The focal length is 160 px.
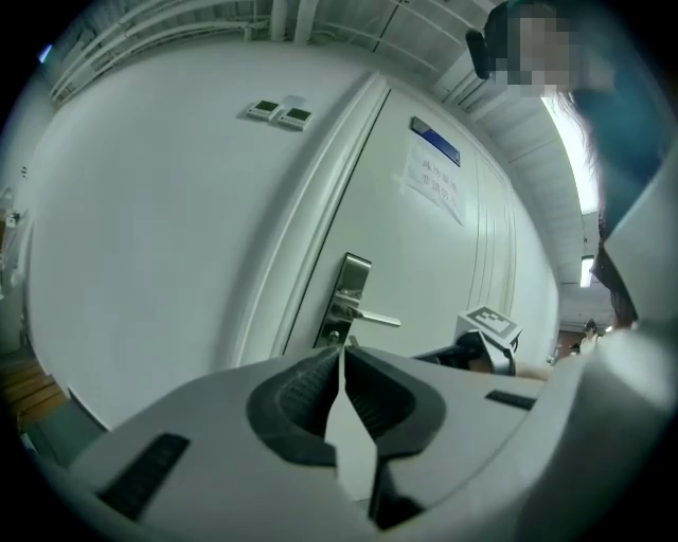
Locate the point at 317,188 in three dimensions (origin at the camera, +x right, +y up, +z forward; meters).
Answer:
(-0.055, 0.191, 0.353)

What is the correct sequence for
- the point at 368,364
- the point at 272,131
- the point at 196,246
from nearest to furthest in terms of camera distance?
the point at 368,364 < the point at 196,246 < the point at 272,131

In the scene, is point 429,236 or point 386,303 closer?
point 386,303

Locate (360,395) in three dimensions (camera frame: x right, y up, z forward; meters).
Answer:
(0.013, -0.079, 0.084)

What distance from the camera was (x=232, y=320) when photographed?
0.298 metres

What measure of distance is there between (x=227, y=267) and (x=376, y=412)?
1.192ft

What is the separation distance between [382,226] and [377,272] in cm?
12.6

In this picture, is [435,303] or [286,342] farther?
[435,303]

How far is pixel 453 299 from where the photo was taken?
0.471m

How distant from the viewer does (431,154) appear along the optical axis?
1.597ft

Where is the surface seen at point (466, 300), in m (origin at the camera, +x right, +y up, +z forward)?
(0.463, -0.113, 0.492)

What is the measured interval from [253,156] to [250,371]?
1.527 feet

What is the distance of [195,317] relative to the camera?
0.276 metres

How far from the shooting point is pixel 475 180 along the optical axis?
22.11 inches

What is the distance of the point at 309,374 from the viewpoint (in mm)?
72

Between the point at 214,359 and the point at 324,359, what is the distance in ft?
1.205

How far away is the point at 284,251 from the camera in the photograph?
32.5 centimetres

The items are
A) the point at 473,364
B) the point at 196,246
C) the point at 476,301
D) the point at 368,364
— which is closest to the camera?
the point at 368,364

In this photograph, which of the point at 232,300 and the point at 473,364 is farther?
the point at 232,300

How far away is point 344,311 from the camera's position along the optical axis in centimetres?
35.9

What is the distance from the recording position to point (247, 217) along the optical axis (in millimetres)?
321

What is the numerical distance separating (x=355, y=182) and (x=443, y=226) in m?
0.325

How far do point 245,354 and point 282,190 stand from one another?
0.379 meters
